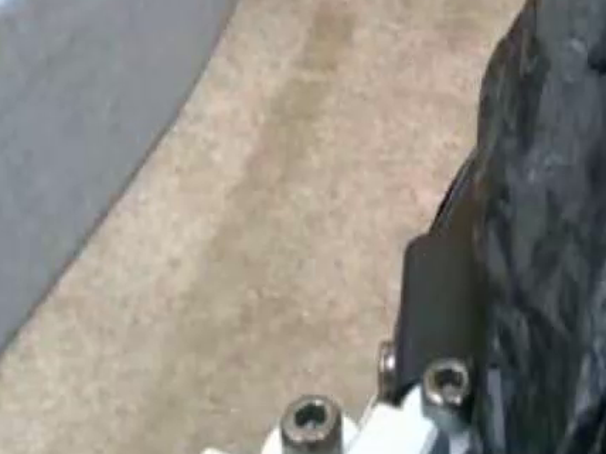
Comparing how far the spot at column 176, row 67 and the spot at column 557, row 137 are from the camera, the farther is the spot at column 176, row 67.
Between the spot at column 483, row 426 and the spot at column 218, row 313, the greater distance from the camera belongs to the spot at column 218, row 313.
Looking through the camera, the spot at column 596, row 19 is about 10.9 cm away.
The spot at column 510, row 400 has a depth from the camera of 9.9 cm.
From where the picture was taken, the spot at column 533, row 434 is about 9.4 cm away.
